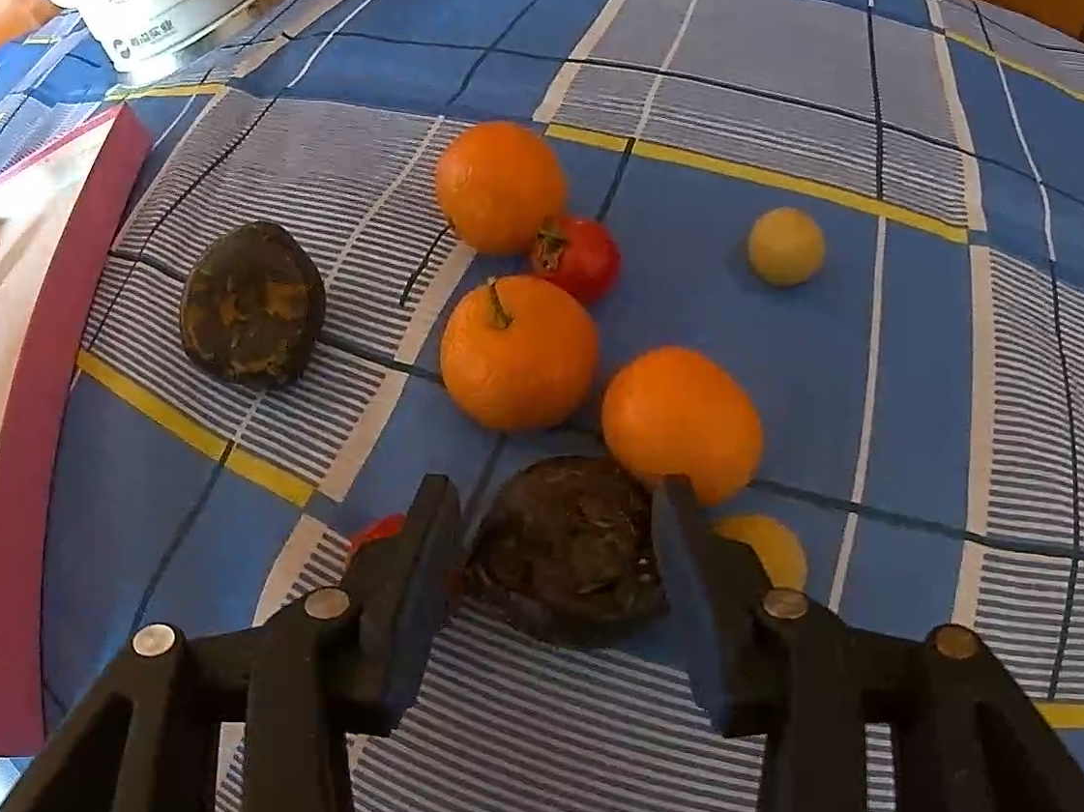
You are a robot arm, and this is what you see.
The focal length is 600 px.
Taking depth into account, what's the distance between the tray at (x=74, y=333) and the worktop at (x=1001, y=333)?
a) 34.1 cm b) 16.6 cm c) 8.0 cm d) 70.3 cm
a) 34.1 cm
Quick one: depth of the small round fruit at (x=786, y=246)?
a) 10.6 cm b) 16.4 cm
b) 16.4 cm
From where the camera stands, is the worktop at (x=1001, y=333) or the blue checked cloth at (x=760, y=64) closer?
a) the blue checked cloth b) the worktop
b) the worktop
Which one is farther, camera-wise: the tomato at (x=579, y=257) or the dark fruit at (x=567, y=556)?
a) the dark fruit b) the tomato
b) the tomato
